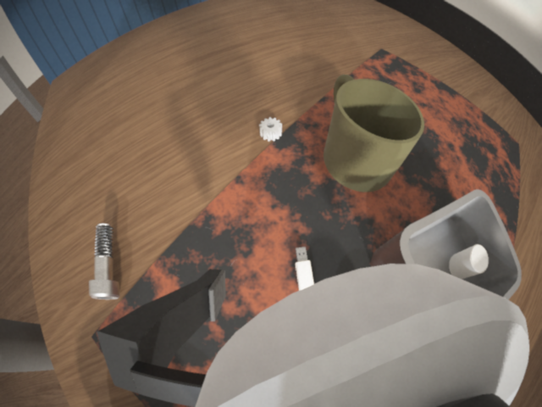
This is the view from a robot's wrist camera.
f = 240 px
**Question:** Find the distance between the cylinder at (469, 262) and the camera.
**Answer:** About 15.2cm.

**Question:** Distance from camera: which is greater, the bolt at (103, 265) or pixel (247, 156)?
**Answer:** Pixel (247, 156).

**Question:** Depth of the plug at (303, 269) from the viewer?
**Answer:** About 18.5cm.

